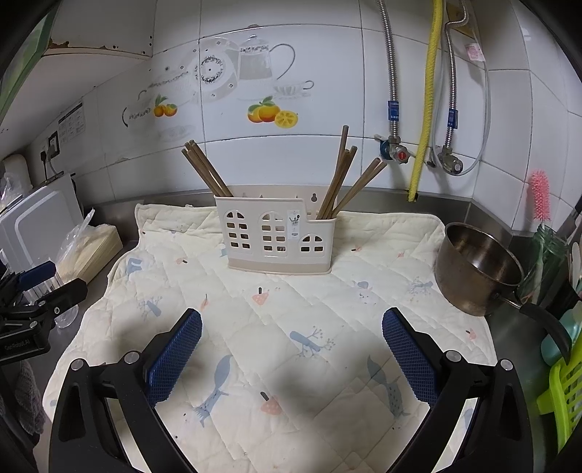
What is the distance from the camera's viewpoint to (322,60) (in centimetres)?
31.6

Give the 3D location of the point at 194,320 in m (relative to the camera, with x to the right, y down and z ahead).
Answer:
(-0.048, 0.037, 0.101)

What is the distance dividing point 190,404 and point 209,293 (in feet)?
0.640

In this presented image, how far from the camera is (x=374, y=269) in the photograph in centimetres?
39.9

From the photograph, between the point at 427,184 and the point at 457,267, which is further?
the point at 427,184

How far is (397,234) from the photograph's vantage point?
1.488 ft

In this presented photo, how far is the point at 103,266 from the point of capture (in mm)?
423

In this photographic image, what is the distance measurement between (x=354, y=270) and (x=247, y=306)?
0.662ft

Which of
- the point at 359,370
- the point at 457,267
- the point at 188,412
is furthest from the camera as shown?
the point at 457,267

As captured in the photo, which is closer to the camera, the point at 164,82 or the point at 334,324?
the point at 334,324

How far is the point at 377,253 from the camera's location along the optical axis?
0.439 m

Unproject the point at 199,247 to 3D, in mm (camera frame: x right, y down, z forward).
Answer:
(-200, 1, 467)

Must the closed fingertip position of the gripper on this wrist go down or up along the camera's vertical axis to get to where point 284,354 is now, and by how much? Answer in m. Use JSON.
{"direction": "down", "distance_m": 0.100}

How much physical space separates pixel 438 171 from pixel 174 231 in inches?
25.16

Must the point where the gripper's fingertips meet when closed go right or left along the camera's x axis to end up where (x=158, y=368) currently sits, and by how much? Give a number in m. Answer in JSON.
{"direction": "left", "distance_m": 0.051}

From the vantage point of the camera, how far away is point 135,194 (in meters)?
0.487

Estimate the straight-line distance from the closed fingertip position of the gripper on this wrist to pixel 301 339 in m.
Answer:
0.175

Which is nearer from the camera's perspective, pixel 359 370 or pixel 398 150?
pixel 359 370

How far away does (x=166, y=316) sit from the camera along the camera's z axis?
309 mm

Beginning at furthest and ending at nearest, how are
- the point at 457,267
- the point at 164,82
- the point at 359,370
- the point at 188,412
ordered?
the point at 164,82 → the point at 457,267 → the point at 359,370 → the point at 188,412

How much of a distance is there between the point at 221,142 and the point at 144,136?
21.0 centimetres

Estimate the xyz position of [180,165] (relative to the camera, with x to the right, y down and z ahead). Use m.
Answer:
(-0.254, -0.189, 0.447)

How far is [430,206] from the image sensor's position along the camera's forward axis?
0.439m

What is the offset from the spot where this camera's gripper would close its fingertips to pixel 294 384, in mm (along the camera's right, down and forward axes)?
(3, 123, 95)

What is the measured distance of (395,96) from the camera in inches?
12.26

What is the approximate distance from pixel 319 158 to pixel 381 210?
0.571 feet
